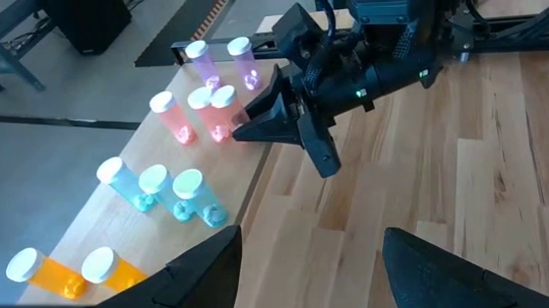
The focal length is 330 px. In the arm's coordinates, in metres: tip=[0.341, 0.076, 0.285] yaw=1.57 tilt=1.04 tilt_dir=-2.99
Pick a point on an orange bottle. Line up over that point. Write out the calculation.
Orange bottle: pixel (33, 268)
Where the gripper would land: below the image
Error right in the image ≈ -0.245 m
Error up in the image ≈ 0.058 m
Image right, in the arm's axes = (cos(yaw), sin(yaw)) = (cos(1.57), sin(1.57)) = (0.001, 1.000)
Image up, in the arm's axes = (-sin(yaw), cos(yaw)) = (-1.000, 0.001)
Move = error right × image right + error up × image up = -0.245 × (0.001, 1.000) + 0.058 × (-1.000, 0.001) = (-0.058, -0.245) m
Goal = tip + move = (0.341, 0.076) + (-0.058, -0.245) = (0.283, -0.169) m
Distance to move = √((-0.058)² + (-0.245)²) = 0.252 m
Already lined up (within 0.02 m)? 0.252 ≥ 0.02, so no
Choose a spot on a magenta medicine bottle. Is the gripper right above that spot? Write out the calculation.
Magenta medicine bottle: pixel (240, 47)
Where the gripper would land: below the image
Error right in the image ≈ -0.088 m
Error up in the image ≈ 0.305 m
Image right, in the arm's axes = (cos(yaw), sin(yaw)) = (cos(1.57), sin(1.57)) = (0.001, 1.000)
Image up, in the arm's axes = (-sin(yaw), cos(yaw)) = (-1.000, 0.001)
Move = error right × image right + error up × image up = -0.088 × (0.001, 1.000) + 0.305 × (-1.000, 0.001) = (-0.305, -0.088) m
Goal = tip + move = (0.341, 0.076) + (-0.305, -0.088) = (0.036, -0.012) m
Distance to move = √((-0.305)² + (-0.088)²) = 0.317 m
Lined up (within 0.02 m)? 0.317 ≥ 0.02, so no
